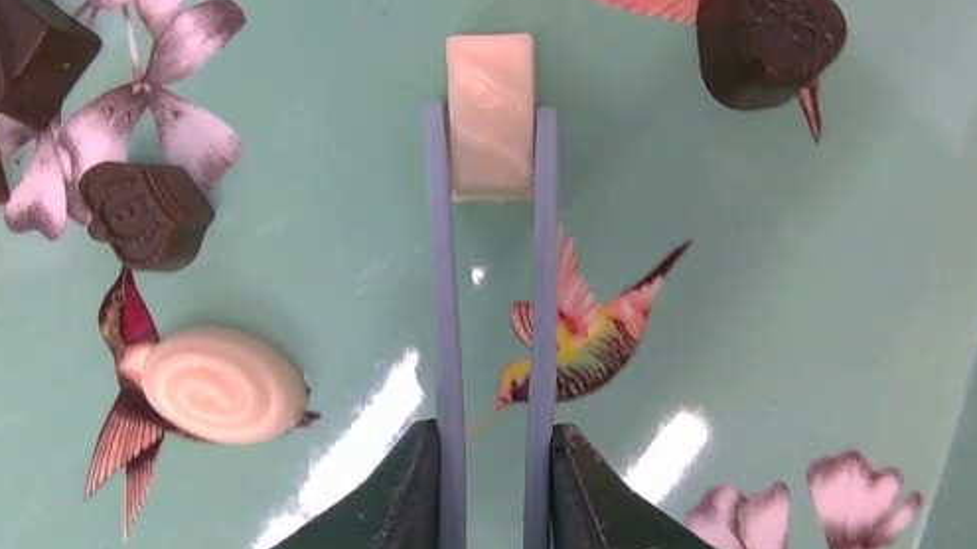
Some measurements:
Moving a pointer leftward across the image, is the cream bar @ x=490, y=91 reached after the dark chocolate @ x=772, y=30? yes
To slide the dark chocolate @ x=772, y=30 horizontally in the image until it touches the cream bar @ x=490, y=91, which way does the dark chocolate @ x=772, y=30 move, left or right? left
